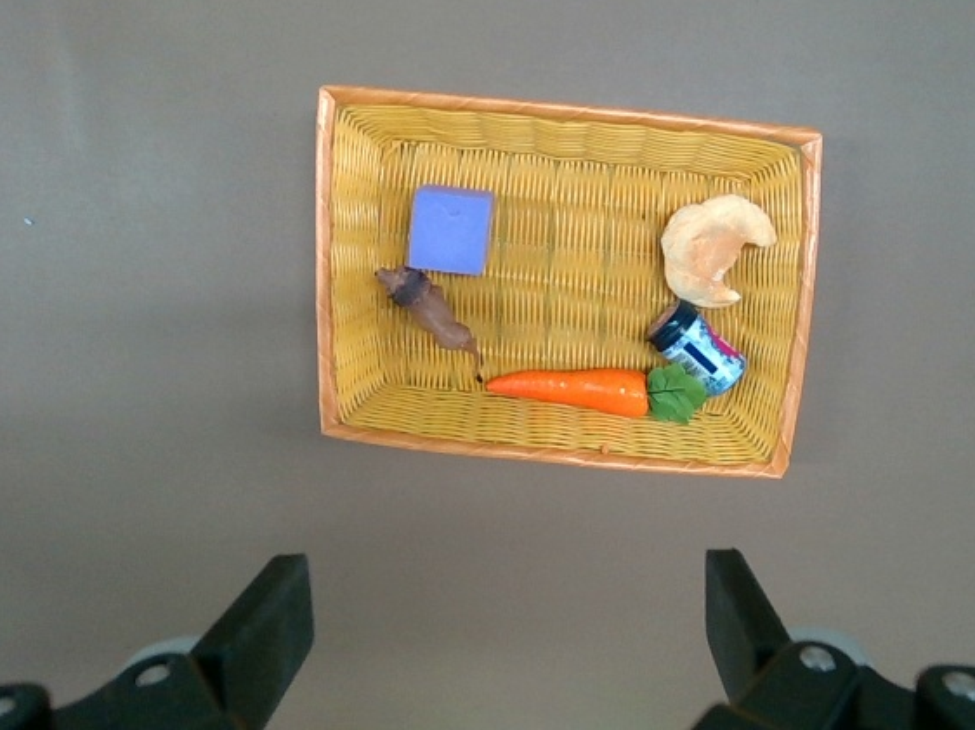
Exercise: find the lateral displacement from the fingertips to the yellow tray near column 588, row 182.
4.3 cm right.

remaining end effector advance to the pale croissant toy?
~38.5 cm.

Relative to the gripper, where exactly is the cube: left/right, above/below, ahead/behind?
6.8 cm left, 8.0 cm up and 36.9 cm forward.

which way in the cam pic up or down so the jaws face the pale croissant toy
Up.

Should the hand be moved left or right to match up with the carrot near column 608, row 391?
Right.

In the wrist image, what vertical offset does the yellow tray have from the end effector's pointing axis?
12.5 cm up.

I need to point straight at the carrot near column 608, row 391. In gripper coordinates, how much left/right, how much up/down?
5.9 cm right and 5.2 cm down.

